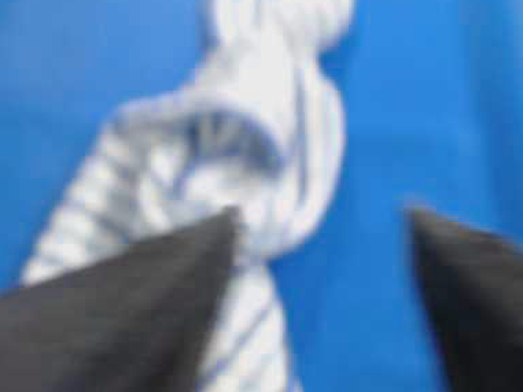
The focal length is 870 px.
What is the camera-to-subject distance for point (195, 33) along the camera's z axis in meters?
0.539

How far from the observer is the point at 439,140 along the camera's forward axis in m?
0.461

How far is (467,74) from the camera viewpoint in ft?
1.644

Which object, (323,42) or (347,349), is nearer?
(347,349)

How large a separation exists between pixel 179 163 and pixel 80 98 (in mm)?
92

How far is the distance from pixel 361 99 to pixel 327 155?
0.052 metres

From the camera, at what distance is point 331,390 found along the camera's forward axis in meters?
0.363

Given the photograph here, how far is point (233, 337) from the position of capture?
0.378 meters

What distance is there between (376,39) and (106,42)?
6.42 inches

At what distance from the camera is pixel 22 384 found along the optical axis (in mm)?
111

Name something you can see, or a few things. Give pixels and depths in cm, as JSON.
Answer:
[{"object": "towel", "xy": [232, 146], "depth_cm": 44.2}]

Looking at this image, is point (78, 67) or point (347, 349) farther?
point (78, 67)

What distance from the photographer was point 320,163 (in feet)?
1.472

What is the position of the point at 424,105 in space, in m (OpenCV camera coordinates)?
(0.091, -0.051, 0.482)

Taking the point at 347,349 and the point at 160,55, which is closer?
the point at 347,349

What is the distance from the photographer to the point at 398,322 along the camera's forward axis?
38.5 cm

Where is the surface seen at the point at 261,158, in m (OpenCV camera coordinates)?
(0.000, -0.019, 0.437)

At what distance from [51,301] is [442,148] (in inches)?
14.37
